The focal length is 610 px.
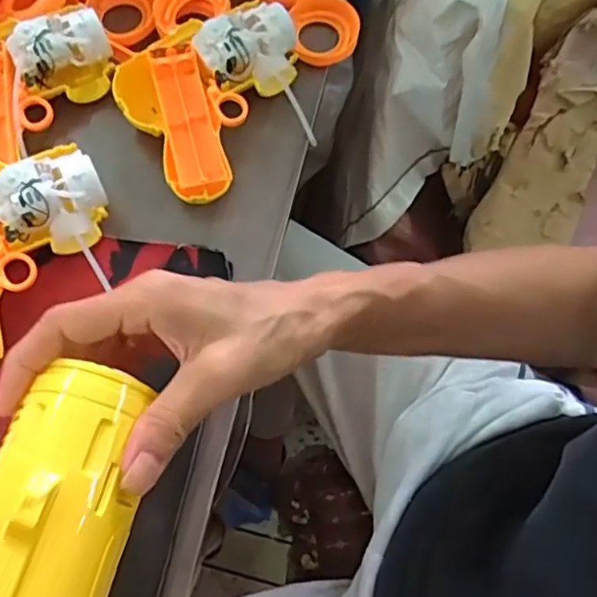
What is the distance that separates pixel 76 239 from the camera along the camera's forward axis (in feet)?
1.26

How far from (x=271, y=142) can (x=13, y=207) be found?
0.608 ft

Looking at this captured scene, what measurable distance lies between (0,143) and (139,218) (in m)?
0.11

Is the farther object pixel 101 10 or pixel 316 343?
pixel 101 10

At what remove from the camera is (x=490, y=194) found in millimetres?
542

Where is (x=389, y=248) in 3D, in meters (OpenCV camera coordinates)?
(0.086, -0.048, 0.582)

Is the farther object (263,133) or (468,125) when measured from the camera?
(468,125)

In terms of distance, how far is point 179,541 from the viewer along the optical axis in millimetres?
348

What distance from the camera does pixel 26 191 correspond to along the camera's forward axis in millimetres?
378

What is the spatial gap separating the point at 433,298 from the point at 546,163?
0.943ft

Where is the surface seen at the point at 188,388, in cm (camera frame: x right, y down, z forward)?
(-4.4, 3.6, 24.2)

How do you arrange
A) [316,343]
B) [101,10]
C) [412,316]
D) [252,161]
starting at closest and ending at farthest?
1. [316,343]
2. [412,316]
3. [252,161]
4. [101,10]

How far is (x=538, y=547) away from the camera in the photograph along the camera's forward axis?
0.926 feet

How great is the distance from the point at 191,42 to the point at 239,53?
3.6 cm

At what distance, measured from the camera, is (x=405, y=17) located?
0.50 metres

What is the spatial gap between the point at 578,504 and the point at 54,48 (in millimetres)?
426

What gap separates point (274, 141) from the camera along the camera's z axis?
0.45m

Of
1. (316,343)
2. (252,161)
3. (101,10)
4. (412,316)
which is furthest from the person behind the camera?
(101,10)

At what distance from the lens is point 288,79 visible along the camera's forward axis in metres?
0.44

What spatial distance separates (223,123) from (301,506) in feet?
1.12

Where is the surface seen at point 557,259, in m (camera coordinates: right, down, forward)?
(0.144, -0.022, 0.349)

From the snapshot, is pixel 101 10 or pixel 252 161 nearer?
pixel 252 161

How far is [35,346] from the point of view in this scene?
9.67 inches
